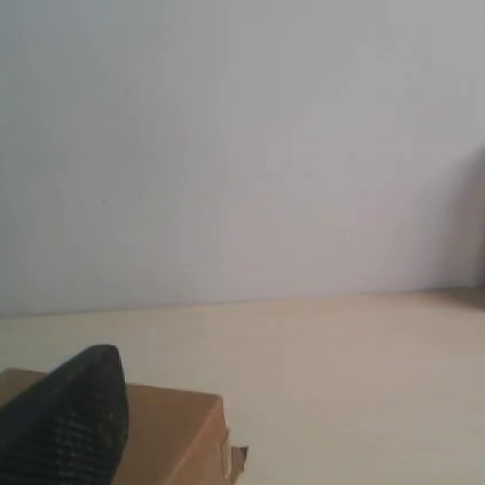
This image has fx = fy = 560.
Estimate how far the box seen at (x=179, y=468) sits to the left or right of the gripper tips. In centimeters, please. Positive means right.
-8.9

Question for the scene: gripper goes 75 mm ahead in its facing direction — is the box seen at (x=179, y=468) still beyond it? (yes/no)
Yes

